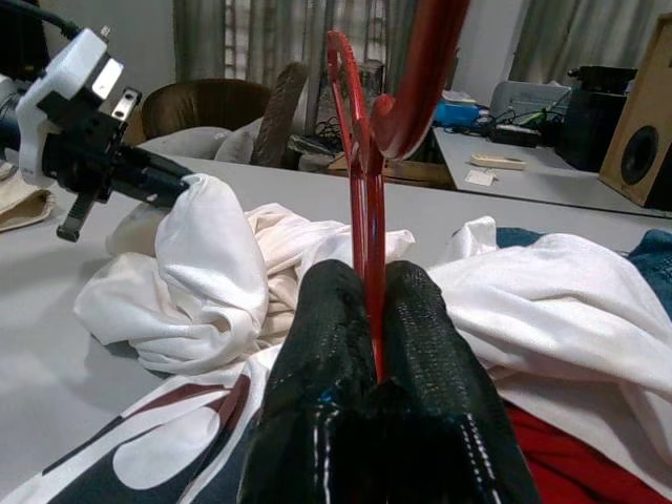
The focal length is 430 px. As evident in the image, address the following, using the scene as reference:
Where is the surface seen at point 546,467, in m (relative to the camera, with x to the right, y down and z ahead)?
(0.105, 0.107, 0.207)

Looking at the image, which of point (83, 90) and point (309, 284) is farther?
point (83, 90)

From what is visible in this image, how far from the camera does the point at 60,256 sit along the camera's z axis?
17.36 inches

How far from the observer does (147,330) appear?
277 millimetres

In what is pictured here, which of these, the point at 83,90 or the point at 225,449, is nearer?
the point at 225,449

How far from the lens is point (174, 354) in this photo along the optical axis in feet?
0.884

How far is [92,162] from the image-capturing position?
0.295 m

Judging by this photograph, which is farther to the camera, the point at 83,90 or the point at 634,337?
the point at 83,90

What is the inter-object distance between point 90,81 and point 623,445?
0.352m

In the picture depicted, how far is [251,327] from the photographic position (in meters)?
0.264

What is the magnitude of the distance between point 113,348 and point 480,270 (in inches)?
10.50

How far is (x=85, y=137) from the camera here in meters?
0.287

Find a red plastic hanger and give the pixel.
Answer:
[363, 159]

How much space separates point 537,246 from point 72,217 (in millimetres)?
329

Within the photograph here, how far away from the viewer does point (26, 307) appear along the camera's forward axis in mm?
356

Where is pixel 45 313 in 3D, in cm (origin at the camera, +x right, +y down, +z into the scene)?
(-23.3, 5.3, 34.8)

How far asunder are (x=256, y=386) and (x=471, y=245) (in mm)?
200

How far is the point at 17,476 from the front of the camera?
8.89 inches
